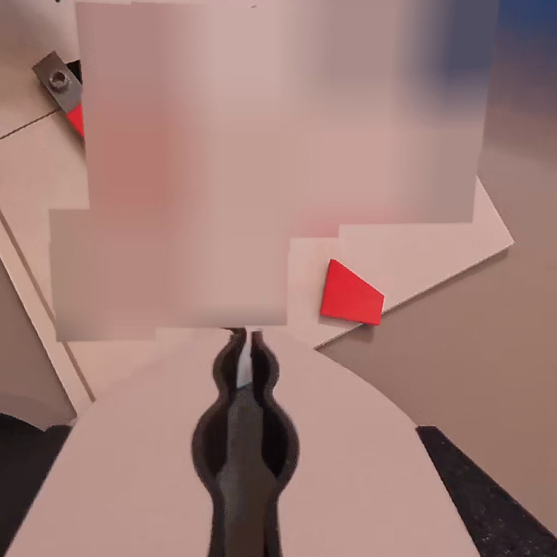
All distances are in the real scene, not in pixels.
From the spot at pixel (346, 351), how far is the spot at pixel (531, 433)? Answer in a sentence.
The Euclidean distance from the spot at pixel (346, 351) to the spot at pixel (531, 433) measures 2.1 inches.
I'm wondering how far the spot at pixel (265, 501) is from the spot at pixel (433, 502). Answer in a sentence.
Measured in 3D, the distance from the spot at pixel (433, 502) to the spot at pixel (265, 501) is 3.1 inches.
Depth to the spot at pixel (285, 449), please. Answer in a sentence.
From where the picture was taken, the spot at pixel (285, 449) is about 3.7 inches away.
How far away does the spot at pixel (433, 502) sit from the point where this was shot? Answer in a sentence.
Measured from the camera, the spot at pixel (433, 502) is 3.0 inches away.
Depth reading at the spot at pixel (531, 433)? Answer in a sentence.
The distance between the lens and the spot at pixel (531, 433) is 6.0 inches.
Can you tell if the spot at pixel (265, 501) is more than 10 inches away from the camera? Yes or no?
No.
